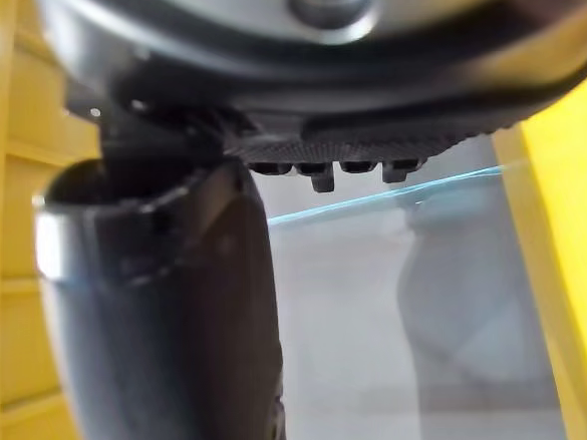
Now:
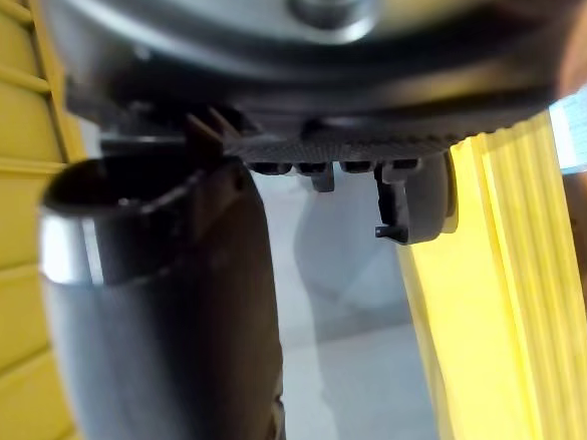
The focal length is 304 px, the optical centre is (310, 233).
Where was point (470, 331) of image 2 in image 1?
out of view
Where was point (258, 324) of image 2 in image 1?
on the gripper
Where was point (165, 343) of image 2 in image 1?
on the gripper
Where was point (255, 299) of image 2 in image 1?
on the gripper
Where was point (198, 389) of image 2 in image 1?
on the gripper
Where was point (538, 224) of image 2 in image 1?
out of view
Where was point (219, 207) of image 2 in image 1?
on the gripper
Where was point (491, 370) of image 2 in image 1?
out of view
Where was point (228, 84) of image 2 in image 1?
on the gripper
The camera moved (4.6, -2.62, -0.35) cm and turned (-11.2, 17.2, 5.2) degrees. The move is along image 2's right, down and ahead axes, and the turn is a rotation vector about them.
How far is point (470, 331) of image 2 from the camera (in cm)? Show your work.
Match in image 1: out of view, so can't triangulate
Estimated depth ≈ 26.0 cm
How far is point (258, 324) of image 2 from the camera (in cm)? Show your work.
Match in image 1: it moves with the camera, so can't triangulate
Estimated depth ≈ 6.5 cm
